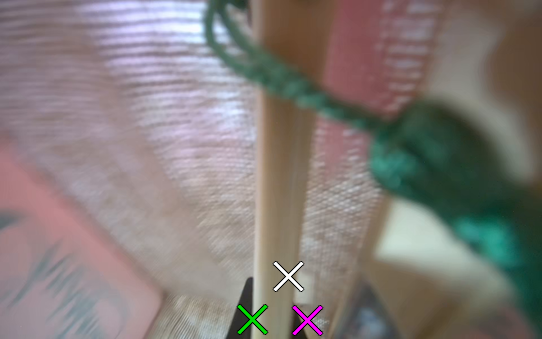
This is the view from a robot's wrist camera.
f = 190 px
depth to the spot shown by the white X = 0.06 meters.
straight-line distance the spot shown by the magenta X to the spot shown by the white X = 0.16 meters.
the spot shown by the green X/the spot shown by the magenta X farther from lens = The spot shown by the magenta X.
